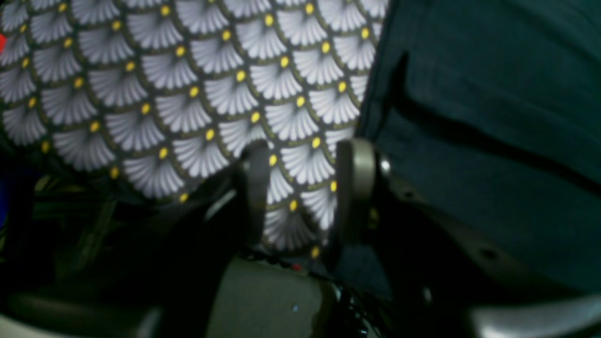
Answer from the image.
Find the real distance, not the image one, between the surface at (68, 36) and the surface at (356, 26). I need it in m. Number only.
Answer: 0.173
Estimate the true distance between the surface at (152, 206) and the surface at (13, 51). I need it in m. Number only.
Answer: 0.122
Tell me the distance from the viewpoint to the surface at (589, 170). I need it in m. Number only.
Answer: 0.166
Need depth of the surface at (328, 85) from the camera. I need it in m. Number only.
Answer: 0.159
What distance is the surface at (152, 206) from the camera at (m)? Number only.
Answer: 0.142
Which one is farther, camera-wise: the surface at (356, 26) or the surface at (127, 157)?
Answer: surface at (356, 26)
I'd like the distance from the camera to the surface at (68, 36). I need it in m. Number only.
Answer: 0.146
